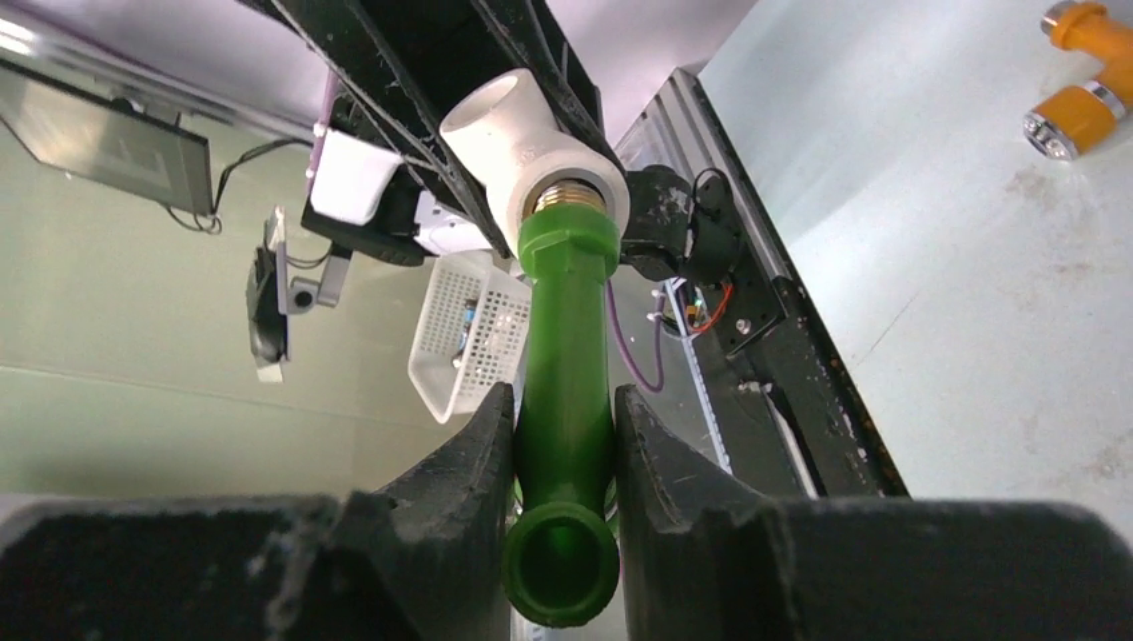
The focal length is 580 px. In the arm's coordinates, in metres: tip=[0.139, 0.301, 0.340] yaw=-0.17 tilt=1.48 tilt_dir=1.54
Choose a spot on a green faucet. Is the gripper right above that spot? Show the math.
Green faucet: at (564, 387)
Where the gripper would land: (1077, 520)
Error right in the image ~ 0.021 m (measured parallel to the ground, though from here the point appears left of the landing spot)
Error up in the image ~ -0.011 m (measured parallel to the ground, though from here the point appears above the landing spot)
Image right, in the arm's axes = (cos(yaw), sin(yaw)) = (cos(-0.17), sin(-0.17)) = (0.986, -0.169)
Image up, in the arm's axes = (-sin(yaw), cos(yaw)) = (0.169, 0.986)
Move = error right * image right + error up * image up = 0.021 * (0.986, -0.169) + (-0.011) * (0.169, 0.986) = (0.019, -0.014) m
New position = tip + move = (0.139, 0.301) + (0.019, -0.014) = (0.158, 0.287) m
Length of the move = sqrt(0.019**2 + (-0.014)**2) = 0.024 m
Lined up (within 0.02 m)? 0.024 >= 0.02, so no
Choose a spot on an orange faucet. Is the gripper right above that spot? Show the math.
Orange faucet: at (1077, 116)
Where the gripper would land: (1077, 520)
Error right in the image ~ 0.090 m
Error up in the image ~ 0.201 m
Image right, in the arm's axes = (cos(yaw), sin(yaw)) = (cos(-0.17), sin(-0.17)) = (0.986, -0.169)
Image up, in the arm's axes = (-sin(yaw), cos(yaw)) = (0.169, 0.986)
Move = error right * image right + error up * image up = 0.090 * (0.986, -0.169) + 0.201 * (0.169, 0.986) = (0.123, 0.183) m
New position = tip + move = (0.139, 0.301) + (0.123, 0.183) = (0.262, 0.484) m
Length of the move = sqrt(0.123**2 + 0.183**2) = 0.220 m
Lined up (within 0.02 m)? 0.220 >= 0.02, so no
